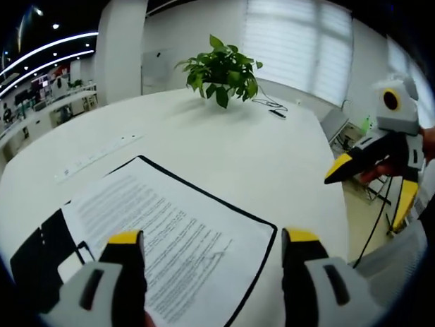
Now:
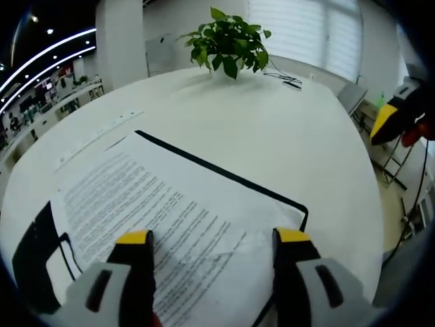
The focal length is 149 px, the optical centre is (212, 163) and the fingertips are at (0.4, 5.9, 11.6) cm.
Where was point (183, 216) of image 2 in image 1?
[187, 228]
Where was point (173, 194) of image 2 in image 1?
[179, 212]
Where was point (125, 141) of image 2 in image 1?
[131, 165]
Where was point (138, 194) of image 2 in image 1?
[150, 211]
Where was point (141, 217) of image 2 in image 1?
[154, 228]
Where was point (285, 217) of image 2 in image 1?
[260, 232]
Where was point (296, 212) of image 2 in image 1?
[269, 228]
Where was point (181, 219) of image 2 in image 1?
[186, 230]
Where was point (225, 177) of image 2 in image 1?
[217, 201]
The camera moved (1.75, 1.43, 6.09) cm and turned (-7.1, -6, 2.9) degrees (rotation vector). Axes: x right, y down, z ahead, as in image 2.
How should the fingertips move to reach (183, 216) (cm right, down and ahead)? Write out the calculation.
Same point in image 1: (187, 228)
Lens distortion: small
With the camera's turn undone = (187, 228) rotated by (7.1, 6, -2.9) degrees = (206, 207)
Disparity in x = 206 - 183 = 23 px
Pixels from centre = 206 - 212 = -6 px
Depth = (focal length * move right - pixels from centre * move ahead) / disparity = (149 * 1.75 - (-6) * 6.09) / 23 = (260.75 - (-36.54)) / 23 = 297.29 / 23 = 12.9 cm
Right of the camera ≈ -2.7 cm
Down from the camera ≈ 4.9 cm
Offset = (right, down, depth) - fingertips = (-2.7, 4.9, 12.9) - (0.4, 5.9, 11.6) = (-3.1, -1.0, 1.3) cm
Between the fingers? maybe
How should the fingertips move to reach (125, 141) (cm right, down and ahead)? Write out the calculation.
Same point in image 1: (131, 165)
Lens distortion: too large to triangulate
Depth ≈ 23.2 cm
Right of the camera ≈ -15.5 cm
Down from the camera ≈ -3.9 cm
Offset = (right, down, depth) - fingertips = (-15.5, -3.9, 23.2) - (0.4, 5.9, 11.6) = (-15.9, -9.8, 11.6) cm
Between the fingers? no
